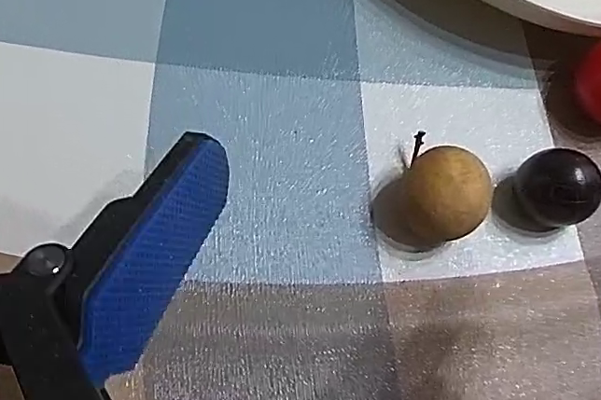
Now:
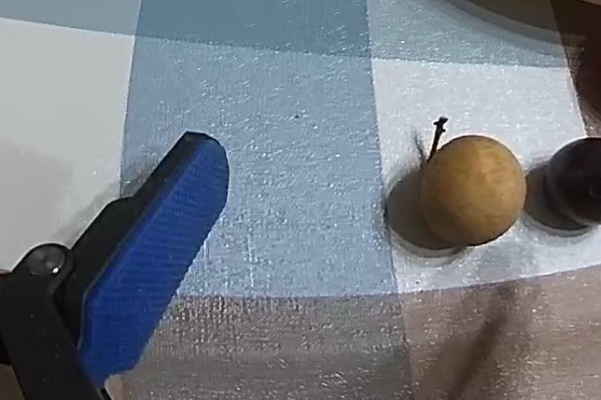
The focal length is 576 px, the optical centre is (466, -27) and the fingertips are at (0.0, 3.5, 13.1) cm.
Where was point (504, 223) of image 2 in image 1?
[472, 219]
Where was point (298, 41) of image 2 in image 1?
[296, 68]
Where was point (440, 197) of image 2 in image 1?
[416, 197]
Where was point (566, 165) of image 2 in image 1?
[531, 172]
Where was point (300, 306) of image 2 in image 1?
[297, 291]
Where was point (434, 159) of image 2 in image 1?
[413, 167]
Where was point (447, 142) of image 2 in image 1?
[424, 152]
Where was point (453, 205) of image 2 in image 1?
[427, 204]
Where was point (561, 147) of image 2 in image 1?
[528, 157]
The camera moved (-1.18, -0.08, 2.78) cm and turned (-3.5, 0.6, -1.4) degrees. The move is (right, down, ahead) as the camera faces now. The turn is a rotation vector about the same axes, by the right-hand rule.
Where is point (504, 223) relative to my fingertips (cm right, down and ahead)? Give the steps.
Same point in image 1: (472, 219)
Lens distortion: large, but it has little effect on this depth
Without the rotation = (472, 219) rotated by (3.5, -0.6, 1.4) degrees = (460, 178)
Shift in y = 178 - 223 = -45 px
Pixels from centre = 178 - (-27) = 205 px
Depth = (focal length × move down - pixels from centre × move ahead) / shift = (576 × (-0.08) - 205 × 2.78) / (-45) = (-46.08 - 569.9) / (-45) = -615.98 / (-45) = 13.7 cm
Right of the camera ≈ 1.0 cm
Down from the camera ≈ 6.4 cm
From the fingertips = (right, down, depth) - fingertips = (1.0, 6.4, 13.7) - (0.0, 3.5, 13.1) = (1.0, 2.9, 0.6) cm
Between the fingers? no
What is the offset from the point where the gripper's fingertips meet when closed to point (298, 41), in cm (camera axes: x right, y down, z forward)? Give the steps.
Same point in image 1: (296, 68)
Lens distortion: too large to triangulate
Estimated depth ≈ 18.1 cm
Right of the camera ≈ -5.5 cm
Down from the camera ≈ 2.2 cm
From the fingertips = (right, down, depth) - fingertips = (-5.5, 2.2, 18.1) - (0.0, 3.5, 13.1) = (-5.5, -1.3, 5.0) cm
Between the fingers? no
